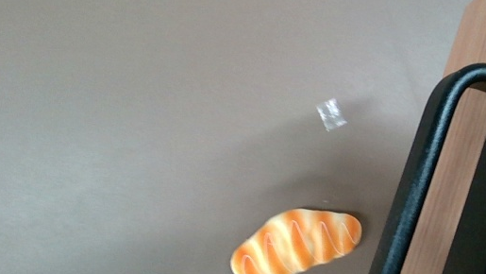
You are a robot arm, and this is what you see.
If this photo were flipped horizontally, which side would the handle bar at (414, 189) be on, right or left?
Answer: Left.
Would a small pan to the right move the handle bar at (414, 189) closer to the edge of the picture?
Answer: No.
Sweeping upward from the bottom border of the picture, would the small orange bread roll at (296, 246) be reached after the handle bar at (414, 189)?
Answer: No.
Towing the small orange bread roll at (296, 246) and the handle bar at (414, 189) away from the lens together, is the handle bar at (414, 189) the trailing one?
Answer: Yes.
